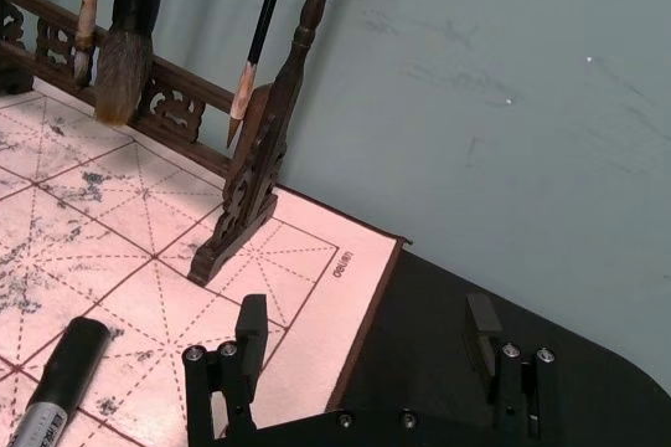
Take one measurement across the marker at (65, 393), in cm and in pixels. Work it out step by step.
True size ≈ 2.0 cm
Edges: (40, 381), (81, 401)
Apparent size = sqrt((81 - 40)^2 + (401 - 381)^2) = 46 px
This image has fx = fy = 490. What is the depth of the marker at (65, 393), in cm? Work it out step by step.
Depth = focal length * true size / apparent size = 490 * 2.0 / 46 = 21.3 cm
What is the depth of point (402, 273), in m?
0.381
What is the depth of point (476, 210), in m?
0.405
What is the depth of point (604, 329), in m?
0.406
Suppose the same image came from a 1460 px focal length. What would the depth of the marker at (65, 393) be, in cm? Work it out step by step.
Depth = focal length * true size / apparent size = 1460 * 2.0 / 46 = 63.5 cm
